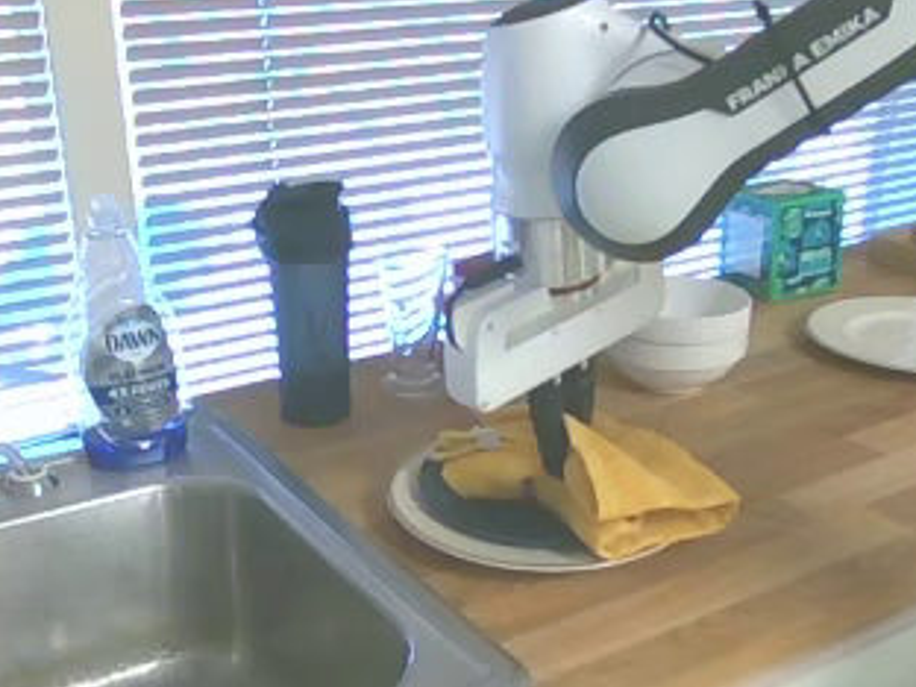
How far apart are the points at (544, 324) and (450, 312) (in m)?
0.081
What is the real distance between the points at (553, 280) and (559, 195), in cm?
11.6
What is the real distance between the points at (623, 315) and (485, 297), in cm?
13.6
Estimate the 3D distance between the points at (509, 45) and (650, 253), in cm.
16.9
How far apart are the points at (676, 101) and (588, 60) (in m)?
0.117
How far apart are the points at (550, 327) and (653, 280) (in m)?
0.109
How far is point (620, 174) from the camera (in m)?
0.643
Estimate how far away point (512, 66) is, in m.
0.730
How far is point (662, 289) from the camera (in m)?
0.888
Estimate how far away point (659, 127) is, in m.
0.630
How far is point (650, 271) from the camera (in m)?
0.874
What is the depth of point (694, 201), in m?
0.641
